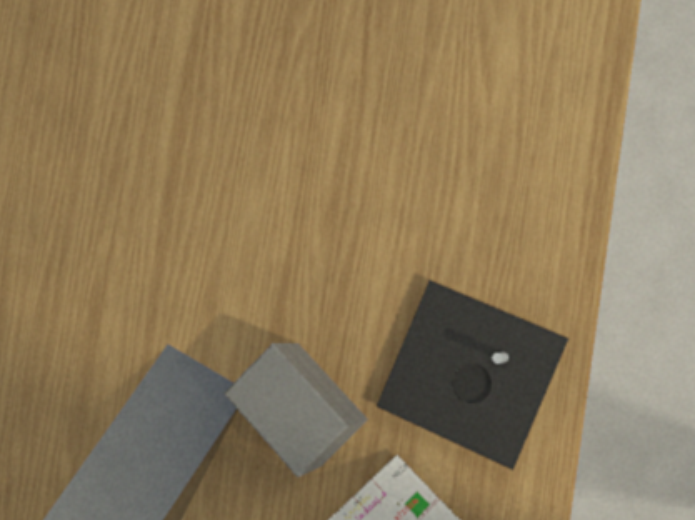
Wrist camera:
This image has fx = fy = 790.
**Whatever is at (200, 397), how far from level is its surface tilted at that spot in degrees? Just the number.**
19

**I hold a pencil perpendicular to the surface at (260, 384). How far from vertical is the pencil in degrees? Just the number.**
0

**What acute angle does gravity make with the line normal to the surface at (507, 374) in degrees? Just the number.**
0

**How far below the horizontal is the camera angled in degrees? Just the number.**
72

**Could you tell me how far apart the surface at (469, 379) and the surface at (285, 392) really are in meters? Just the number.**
0.12

